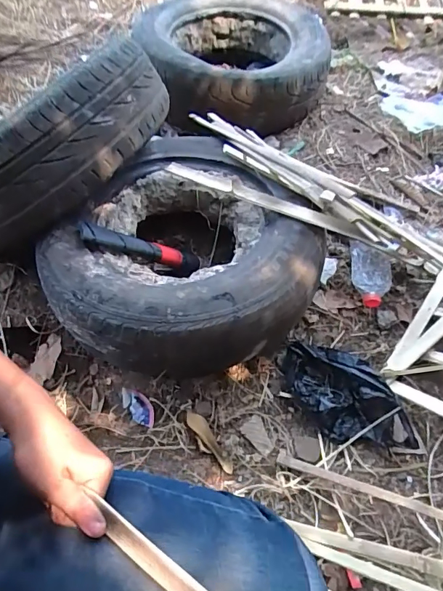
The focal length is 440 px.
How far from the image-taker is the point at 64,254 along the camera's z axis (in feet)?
2.788

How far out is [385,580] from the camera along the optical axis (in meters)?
0.639

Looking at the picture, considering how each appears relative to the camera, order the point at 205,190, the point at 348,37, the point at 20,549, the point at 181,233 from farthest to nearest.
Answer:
the point at 348,37 → the point at 181,233 → the point at 205,190 → the point at 20,549

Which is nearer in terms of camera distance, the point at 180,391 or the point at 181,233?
the point at 180,391

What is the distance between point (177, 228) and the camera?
1.101 meters

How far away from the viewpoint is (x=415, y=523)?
2.421 feet

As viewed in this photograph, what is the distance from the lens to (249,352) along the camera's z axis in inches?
32.28

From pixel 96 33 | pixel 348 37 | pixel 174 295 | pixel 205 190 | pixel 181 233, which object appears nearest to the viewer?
pixel 174 295

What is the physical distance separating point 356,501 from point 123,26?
7.486 ft

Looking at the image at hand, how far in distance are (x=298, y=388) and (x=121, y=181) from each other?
630mm

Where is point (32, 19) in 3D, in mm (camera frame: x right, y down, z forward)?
(-855, -1247, 1938)

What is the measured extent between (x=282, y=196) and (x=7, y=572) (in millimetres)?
818

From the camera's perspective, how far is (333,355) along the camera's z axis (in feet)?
2.847

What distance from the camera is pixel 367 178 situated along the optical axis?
1313 millimetres

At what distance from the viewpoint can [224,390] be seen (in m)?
0.865

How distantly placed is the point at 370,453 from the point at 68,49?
1998mm

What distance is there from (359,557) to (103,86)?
2.990 ft

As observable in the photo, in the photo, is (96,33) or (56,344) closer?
(56,344)

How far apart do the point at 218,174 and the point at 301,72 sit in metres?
0.613

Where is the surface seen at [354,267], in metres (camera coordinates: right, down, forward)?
(0.309, -0.064, 1.038)

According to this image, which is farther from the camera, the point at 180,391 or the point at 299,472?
the point at 180,391

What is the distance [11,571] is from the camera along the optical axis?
1.153ft

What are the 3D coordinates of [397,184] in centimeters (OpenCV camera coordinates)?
(51.5, -32.6, 131.1)
